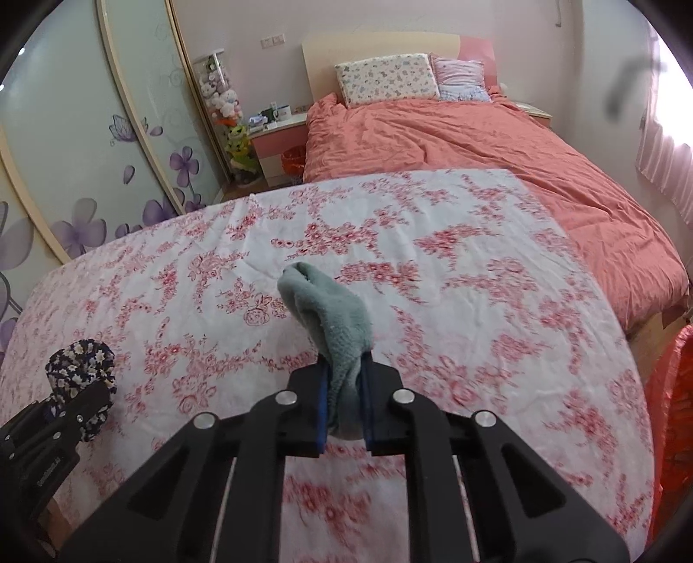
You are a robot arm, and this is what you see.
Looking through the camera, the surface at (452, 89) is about 1415 millimeters away.
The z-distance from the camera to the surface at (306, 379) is 89 millimeters.
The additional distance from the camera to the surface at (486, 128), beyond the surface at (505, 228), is 859 millimeters.
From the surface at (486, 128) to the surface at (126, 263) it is 1514 millimeters.
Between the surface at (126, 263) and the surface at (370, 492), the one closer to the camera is the surface at (370, 492).
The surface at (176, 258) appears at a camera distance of 254 millimeters.
